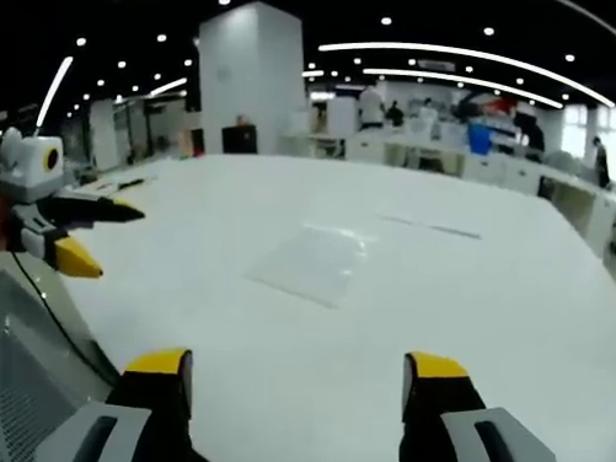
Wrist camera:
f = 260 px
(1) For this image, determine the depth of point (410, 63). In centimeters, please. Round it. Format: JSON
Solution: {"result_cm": 459}
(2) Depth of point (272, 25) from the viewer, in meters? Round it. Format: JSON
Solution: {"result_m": 2.24}
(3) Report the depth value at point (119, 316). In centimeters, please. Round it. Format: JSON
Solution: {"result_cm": 29}
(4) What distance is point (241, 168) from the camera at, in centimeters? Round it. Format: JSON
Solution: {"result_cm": 111}
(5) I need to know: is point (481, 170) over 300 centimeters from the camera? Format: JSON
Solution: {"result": false}
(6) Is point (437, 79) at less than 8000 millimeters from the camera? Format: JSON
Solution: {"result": true}
